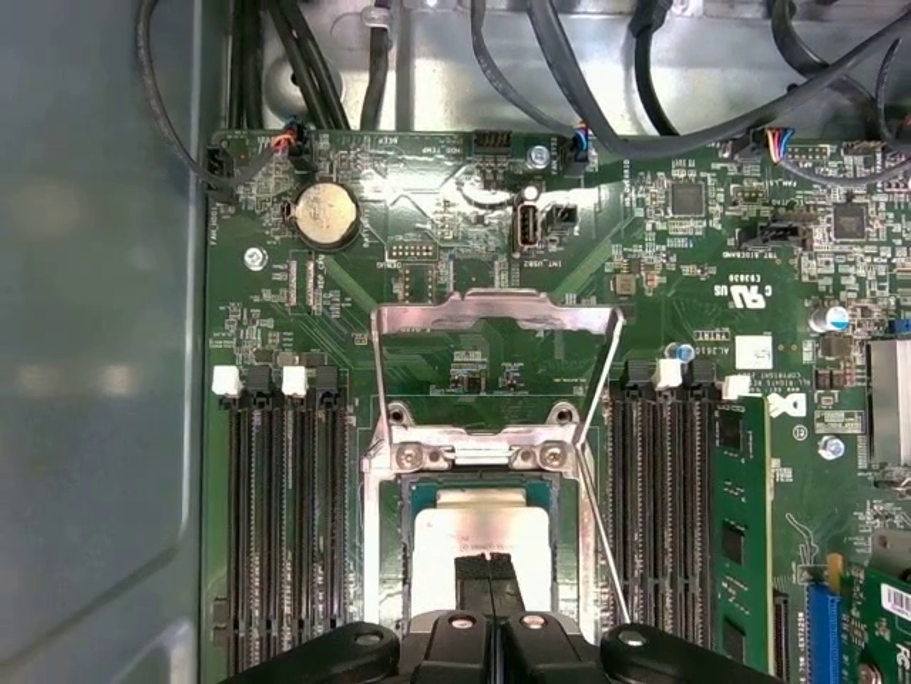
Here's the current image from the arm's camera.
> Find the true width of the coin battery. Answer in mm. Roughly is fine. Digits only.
22
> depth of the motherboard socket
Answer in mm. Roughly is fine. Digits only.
183
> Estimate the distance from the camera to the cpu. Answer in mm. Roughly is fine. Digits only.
177
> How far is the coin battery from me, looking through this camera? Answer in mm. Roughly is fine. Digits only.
182
